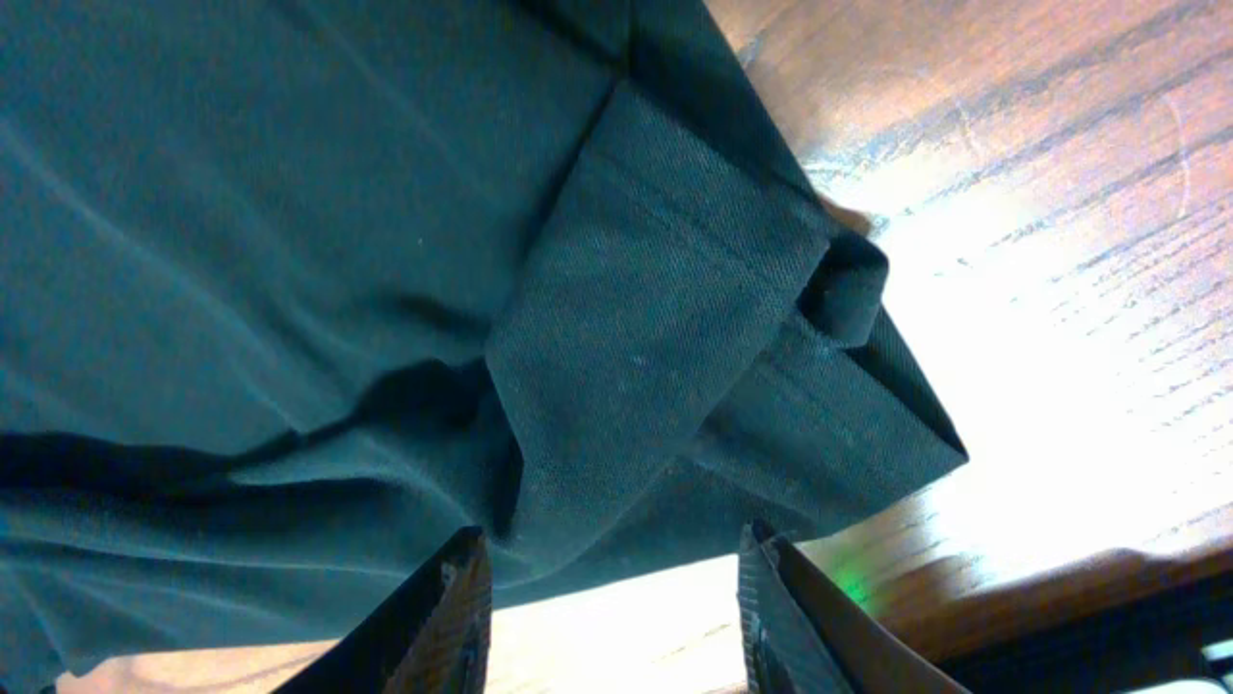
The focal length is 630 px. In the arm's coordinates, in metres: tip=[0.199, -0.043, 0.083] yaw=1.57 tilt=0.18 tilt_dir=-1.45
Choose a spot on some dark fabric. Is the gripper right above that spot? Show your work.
Dark fabric: pixel (438, 278)
Going straight down, the gripper lands at: (669, 337)
Offset right in the picture ≈ -0.072 m
Offset up in the picture ≈ 0.007 m
Picture right, in the arm's axes = (cos(yaw), sin(yaw)) = (cos(1.57), sin(1.57)) = (0.001, 1.000)
Picture up, in the arm's axes = (-sin(yaw), cos(yaw)) = (-1.000, 0.001)
Move = offset right * picture right + offset up * picture up = -0.072 * (0.001, 1.000) + 0.007 * (-1.000, 0.001) = (-0.007, -0.072) m
New position = tip + move = (0.199, -0.043) + (-0.007, -0.072) = (0.192, -0.115) m
Distance to move = sqrt((-0.007)^2 + (-0.072)^2) = 0.072 m
Lined up (within 0.02 m)? 0.072 >= 0.02, so no
